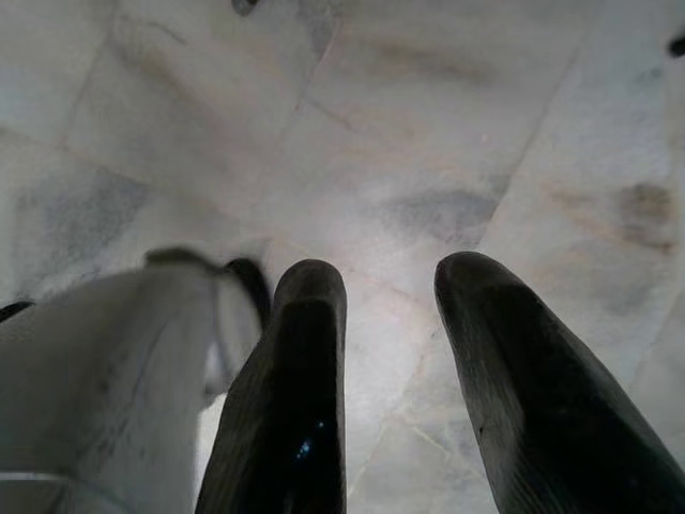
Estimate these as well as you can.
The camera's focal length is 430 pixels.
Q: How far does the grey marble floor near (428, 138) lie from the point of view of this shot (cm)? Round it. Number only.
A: 63
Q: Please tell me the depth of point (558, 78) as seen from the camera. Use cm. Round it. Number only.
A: 63
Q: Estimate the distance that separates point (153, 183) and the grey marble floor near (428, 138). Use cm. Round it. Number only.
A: 40
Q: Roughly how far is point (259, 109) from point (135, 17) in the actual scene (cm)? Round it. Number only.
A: 21
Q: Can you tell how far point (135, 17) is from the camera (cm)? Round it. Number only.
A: 59
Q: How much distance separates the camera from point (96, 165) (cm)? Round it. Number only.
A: 60
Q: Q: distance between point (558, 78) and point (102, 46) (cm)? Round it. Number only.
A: 65
